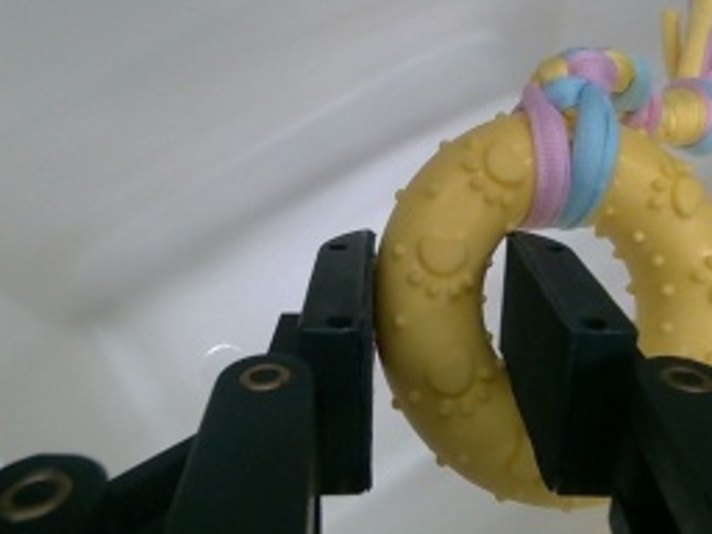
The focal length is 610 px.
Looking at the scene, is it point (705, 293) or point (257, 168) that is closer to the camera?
point (705, 293)

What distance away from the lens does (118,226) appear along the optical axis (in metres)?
0.24

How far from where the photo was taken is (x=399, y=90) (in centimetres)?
27.0

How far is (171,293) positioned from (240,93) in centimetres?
8.5

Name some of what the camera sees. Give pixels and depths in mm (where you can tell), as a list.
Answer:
- bin (70, 123): 196 mm
- yellow ring (446, 332)

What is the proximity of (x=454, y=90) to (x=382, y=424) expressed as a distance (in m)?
0.15

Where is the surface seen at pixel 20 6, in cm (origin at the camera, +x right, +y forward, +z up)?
(-8.6, 15.5, 6.7)

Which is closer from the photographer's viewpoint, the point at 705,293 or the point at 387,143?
the point at 705,293

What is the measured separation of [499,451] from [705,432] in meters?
0.03

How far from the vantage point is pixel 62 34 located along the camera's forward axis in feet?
0.56

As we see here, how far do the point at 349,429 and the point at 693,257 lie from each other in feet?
0.19

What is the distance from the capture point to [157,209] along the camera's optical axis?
0.25 metres

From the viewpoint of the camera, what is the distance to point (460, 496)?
0.774 ft

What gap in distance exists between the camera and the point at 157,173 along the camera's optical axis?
24.2 centimetres

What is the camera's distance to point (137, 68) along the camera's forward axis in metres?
0.20

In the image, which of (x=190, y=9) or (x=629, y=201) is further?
(x=190, y=9)

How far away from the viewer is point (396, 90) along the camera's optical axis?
27.0 centimetres

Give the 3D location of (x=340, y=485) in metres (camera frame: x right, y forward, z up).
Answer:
(-0.002, 0.078, -0.028)
